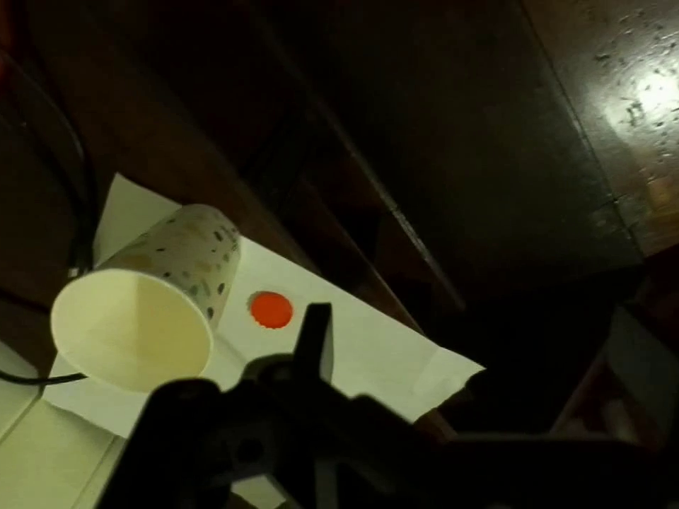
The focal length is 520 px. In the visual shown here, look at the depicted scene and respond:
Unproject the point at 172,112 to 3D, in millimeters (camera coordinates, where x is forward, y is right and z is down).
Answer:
(335, -104, -89)

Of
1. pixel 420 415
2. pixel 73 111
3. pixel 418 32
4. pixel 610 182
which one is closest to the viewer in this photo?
pixel 73 111

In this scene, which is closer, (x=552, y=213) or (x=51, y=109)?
(x=51, y=109)

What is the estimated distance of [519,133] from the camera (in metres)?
0.559

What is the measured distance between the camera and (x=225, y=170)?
0.351 m

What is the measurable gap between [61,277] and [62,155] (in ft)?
0.339

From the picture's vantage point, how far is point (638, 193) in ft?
1.885

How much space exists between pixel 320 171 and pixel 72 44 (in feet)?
1.044

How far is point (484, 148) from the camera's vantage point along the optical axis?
573 millimetres

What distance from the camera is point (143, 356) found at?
11.49 inches

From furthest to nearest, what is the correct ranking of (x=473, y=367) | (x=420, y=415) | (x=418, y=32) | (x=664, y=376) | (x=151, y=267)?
(x=418, y=32)
(x=420, y=415)
(x=473, y=367)
(x=151, y=267)
(x=664, y=376)

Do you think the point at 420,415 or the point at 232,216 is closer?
the point at 232,216

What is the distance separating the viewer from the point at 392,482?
0.078 metres

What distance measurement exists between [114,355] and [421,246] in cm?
42.8

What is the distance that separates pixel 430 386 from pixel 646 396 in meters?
0.288

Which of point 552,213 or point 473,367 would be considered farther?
point 552,213

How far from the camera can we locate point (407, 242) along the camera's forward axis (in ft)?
2.118

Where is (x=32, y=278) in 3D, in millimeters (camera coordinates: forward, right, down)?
(418, -234, 19)

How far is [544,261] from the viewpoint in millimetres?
637

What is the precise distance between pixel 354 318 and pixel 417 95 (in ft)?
0.927

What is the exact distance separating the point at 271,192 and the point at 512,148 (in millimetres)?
304

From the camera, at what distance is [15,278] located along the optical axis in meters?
0.420

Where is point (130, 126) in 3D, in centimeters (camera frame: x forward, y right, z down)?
(34.3, -13.3, -8.2)
